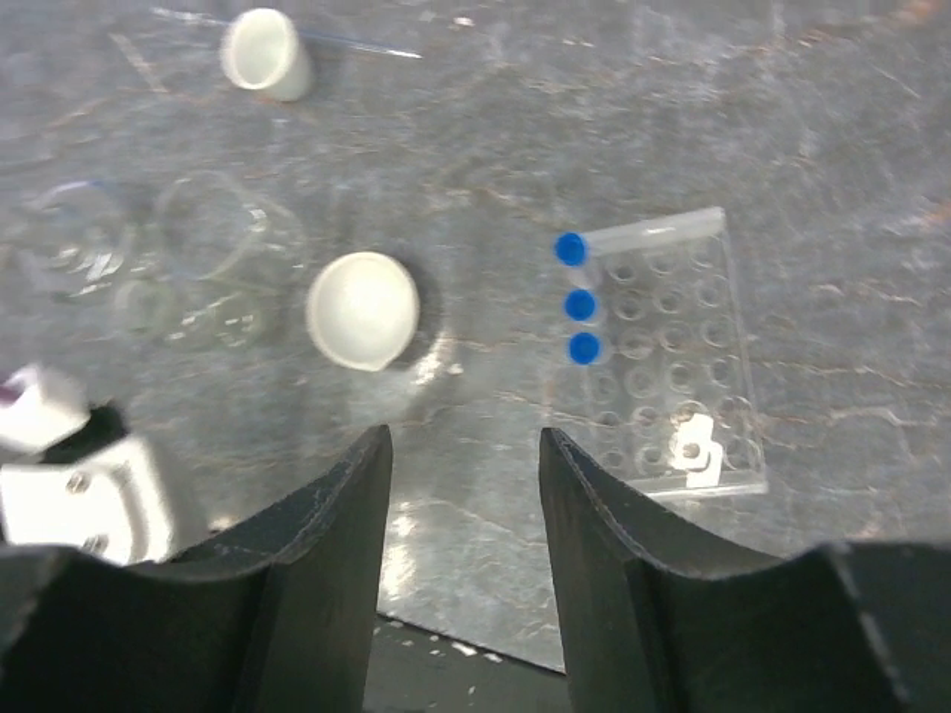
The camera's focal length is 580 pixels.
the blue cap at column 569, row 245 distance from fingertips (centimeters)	11.4
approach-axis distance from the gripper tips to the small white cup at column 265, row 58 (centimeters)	27.8
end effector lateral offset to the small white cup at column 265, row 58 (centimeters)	12.0 to the left
